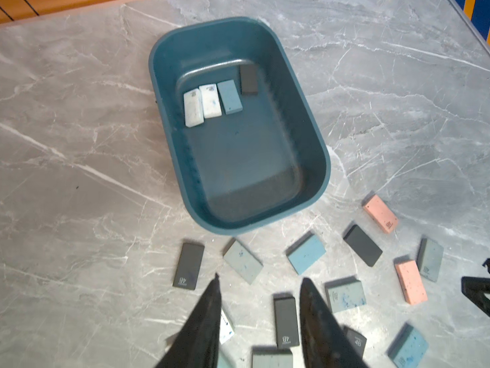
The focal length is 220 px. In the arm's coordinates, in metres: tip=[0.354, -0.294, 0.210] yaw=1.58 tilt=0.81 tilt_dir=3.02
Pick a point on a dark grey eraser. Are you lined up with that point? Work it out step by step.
Dark grey eraser: at (190, 261)
Going straight down, the gripper lands at: (242, 263)
Gap right in the image ≈ -0.060 m
Gap up in the image ≈ 0.003 m
Image right, in the arm's axes = (cos(yaw), sin(yaw)) = (cos(1.58), sin(1.58)) = (-0.009, 1.000)
Image up, in the arm's axes = (-sin(yaw), cos(yaw)) = (-1.000, -0.009)
Move = gap right × image right + gap up × image up = -0.060 × (-0.009, 1.000) + 0.003 × (-1.000, -0.009) = (-0.002, -0.060) m
Target = tip + move = (0.354, -0.294) + (-0.002, -0.060) = (0.352, -0.354) m
Distance to move = √((-0.002)² + (-0.060)²) = 0.060 m
Lined up (within 0.02 m)? 0.060 ≥ 0.02, so no
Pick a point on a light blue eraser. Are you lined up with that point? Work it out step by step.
Light blue eraser: at (227, 89)
Going straight down, the gripper lands at: (242, 263)
Gap right in the image ≈ -0.026 m
Gap up in the image ≈ 0.215 m
Image right, in the arm's axes = (cos(yaw), sin(yaw)) = (cos(1.58), sin(1.58)) = (-0.009, 1.000)
Image up, in the arm's axes = (-sin(yaw), cos(yaw)) = (-1.000, -0.009)
Move = gap right × image right + gap up × image up = -0.026 × (-0.009, 1.000) + 0.215 × (-1.000, -0.009) = (-0.215, -0.028) m
Target = tip + move = (0.354, -0.294) + (-0.215, -0.028) = (0.139, -0.322) m
Distance to move = √((-0.215)² + (-0.028)²) = 0.217 m
Lined up (within 0.02 m)? 0.217 ≥ 0.02, so no
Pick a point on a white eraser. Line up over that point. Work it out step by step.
White eraser: at (212, 110)
Going straight down, the gripper lands at: (242, 263)
Gap right in the image ≈ -0.045 m
Gap up in the image ≈ 0.182 m
Image right, in the arm's axes = (cos(yaw), sin(yaw)) = (cos(1.58), sin(1.58)) = (-0.009, 1.000)
Image up, in the arm's axes = (-sin(yaw), cos(yaw)) = (-1.000, -0.009)
Move = gap right × image right + gap up × image up = -0.045 × (-0.009, 1.000) + 0.182 × (-1.000, -0.009) = (-0.182, -0.047) m
Target = tip + move = (0.354, -0.294) + (-0.182, -0.047) = (0.172, -0.341) m
Distance to move = √((-0.182)² + (-0.047)²) = 0.188 m
Lined up to begin with (within 0.02 m)? 0.188 ≥ 0.02, so no
